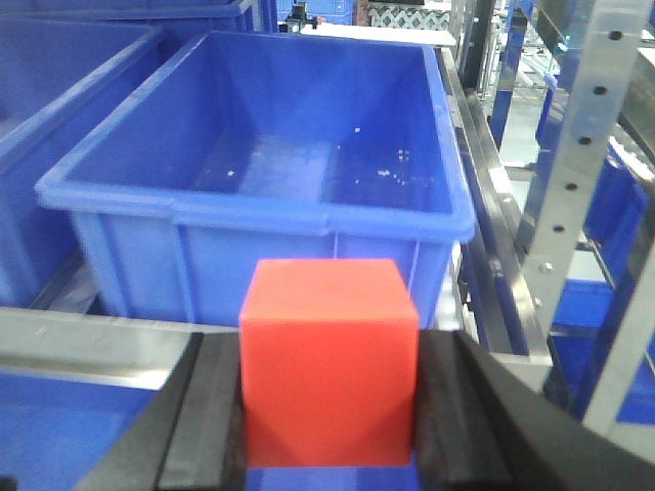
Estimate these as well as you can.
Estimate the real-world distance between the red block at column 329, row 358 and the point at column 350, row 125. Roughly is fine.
Straight line: 774mm.
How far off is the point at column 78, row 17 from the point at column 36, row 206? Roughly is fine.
I'd say 401mm.
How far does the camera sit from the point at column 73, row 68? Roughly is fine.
Looks like 801mm.
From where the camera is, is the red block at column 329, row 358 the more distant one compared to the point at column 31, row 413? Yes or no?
no
